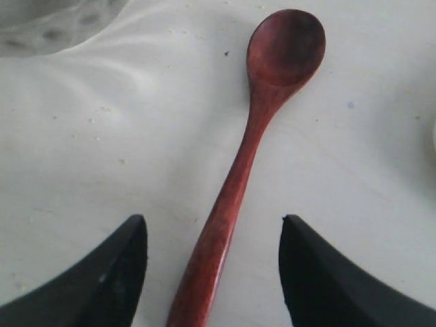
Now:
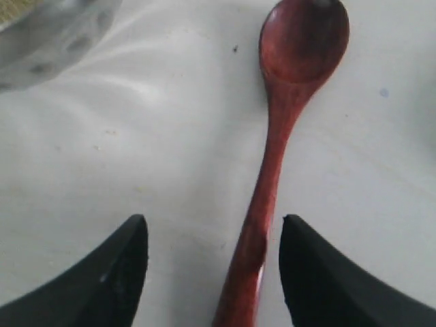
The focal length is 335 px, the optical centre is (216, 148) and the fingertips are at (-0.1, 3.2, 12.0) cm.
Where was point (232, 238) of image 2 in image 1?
[203, 215]
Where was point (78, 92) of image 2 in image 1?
[79, 70]
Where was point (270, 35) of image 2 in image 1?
[258, 42]
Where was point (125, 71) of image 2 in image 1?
[125, 58]
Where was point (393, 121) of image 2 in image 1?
[356, 130]
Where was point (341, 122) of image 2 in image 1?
[311, 124]
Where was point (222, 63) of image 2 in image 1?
[214, 63]
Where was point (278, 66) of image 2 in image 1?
[262, 69]
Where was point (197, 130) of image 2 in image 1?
[185, 117]
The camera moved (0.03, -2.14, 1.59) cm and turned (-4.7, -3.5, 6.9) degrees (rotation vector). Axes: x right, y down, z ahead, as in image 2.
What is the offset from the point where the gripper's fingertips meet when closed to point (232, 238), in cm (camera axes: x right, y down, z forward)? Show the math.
Same point in image 1: (203, 215)
Lens distortion: small
Without the rotation = (203, 215) rotated by (4.7, 3.5, -6.9) degrees = (230, 187)
Disparity in y = 187 - 238 = -51 px
Pixels from centre = 187 - 148 = 39 px
Depth = (focal length · move down - pixels from centre · move ahead) / disparity = (335 · (-2.14) - 39 · 1.59) / (-51) = (-716.9 - 62.01) / (-51) = -778.91 / (-51) = 15.3 cm
Right of the camera = (x - centre x) · depth / focal length = (232 - 216) · 15.3 / 335 = 0.7 cm
Down from the camera = (y - centre y) · depth / focal length = (238 - 148) · 15.3 / 335 = 4.1 cm
From the fingertips = (right, down, depth) - fingertips = (0.7, 4.1, 15.3) - (-0.1, 3.2, 12.0) = (0.8, 0.9, 3.3) cm
Between the fingers? no
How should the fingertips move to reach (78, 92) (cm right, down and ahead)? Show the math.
Same point in image 1: (79, 70)
Lens distortion: small
Without the rotation = (79, 70) rotated by (4.7, 3.5, -6.9) degrees = (90, 59)
Disparity in y = 59 - 92 = -33 px
Pixels from centre = 59 - 148 = -89 px
Depth = (focal length · move down - pixels from centre · move ahead) / disparity = (335 · (-2.14) - (-89) · 1.59) / (-33) = (-716.9 - (-141.51)) / (-33) = -575.39 / (-33) = 17.4 cm
Right of the camera = (x - centre x) · depth / focal length = (78 - 216) · 17.4 / 335 = -7.2 cm
Down from the camera = (y - centre y) · depth / focal length = (92 - 148) · 17.4 / 335 = -2.9 cm
From the fingertips = (right, down, depth) - fingertips = (-7.2, -2.9, 17.4) - (-0.1, 3.2, 12.0) = (-7.1, -6.1, 5.4) cm
Between the fingers? no
